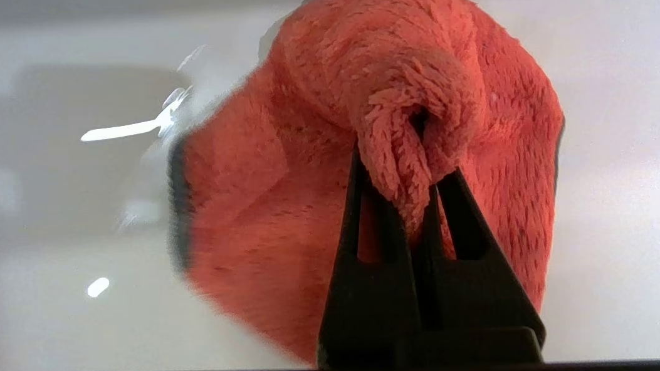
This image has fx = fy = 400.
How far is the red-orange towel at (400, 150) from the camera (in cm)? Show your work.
Physical size ≈ 13.7 cm
Edge pixels: (187, 201), (561, 113)
Size in the image = √((561 - 187)² + (201 - 113)²) = 384 px
Depth = focal length · physical size / size in the image = 400 · 13.7 / 384 = 14.3 cm
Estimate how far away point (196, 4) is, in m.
0.14
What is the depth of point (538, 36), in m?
0.15
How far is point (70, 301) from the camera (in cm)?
14.0
